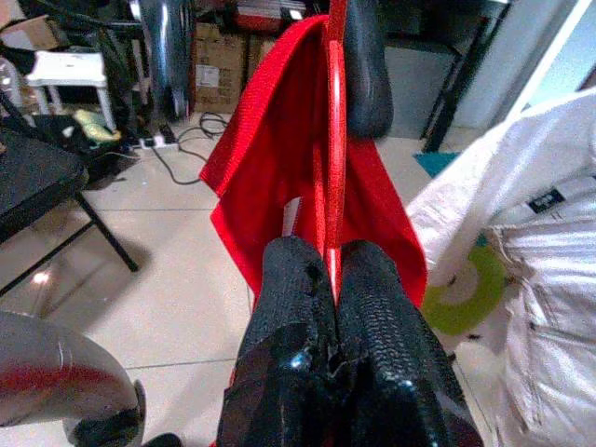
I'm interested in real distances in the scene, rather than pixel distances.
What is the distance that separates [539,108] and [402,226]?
1.091 feet

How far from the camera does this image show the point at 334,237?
3.58 inches

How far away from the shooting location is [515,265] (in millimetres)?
431

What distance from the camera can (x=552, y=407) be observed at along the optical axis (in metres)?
0.375

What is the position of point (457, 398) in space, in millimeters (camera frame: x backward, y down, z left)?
(-56, 27, -24)

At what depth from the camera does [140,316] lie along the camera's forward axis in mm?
1028

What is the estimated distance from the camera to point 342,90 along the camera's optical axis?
0.096 meters

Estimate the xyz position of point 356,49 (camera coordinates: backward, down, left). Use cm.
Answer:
(-10.7, -4.9, -1.6)

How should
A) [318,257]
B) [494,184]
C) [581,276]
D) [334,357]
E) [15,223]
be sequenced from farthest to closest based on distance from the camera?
1. [15,223]
2. [494,184]
3. [581,276]
4. [318,257]
5. [334,357]

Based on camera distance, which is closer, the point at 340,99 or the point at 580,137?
the point at 340,99

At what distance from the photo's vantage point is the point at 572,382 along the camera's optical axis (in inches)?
13.98

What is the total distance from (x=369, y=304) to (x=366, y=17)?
87 mm

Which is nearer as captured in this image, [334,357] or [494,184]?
[334,357]

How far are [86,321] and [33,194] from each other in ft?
1.284

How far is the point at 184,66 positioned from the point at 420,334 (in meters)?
0.092

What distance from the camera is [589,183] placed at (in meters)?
0.460

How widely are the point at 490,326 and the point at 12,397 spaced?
2.326ft

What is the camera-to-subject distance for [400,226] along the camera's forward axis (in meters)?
0.140

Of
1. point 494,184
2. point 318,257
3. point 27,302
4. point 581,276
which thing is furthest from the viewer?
point 27,302

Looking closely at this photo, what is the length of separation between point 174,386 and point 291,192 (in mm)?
888

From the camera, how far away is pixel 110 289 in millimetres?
1091

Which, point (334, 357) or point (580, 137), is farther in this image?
point (580, 137)

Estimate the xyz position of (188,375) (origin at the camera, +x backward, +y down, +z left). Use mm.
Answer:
(-915, 381, 270)
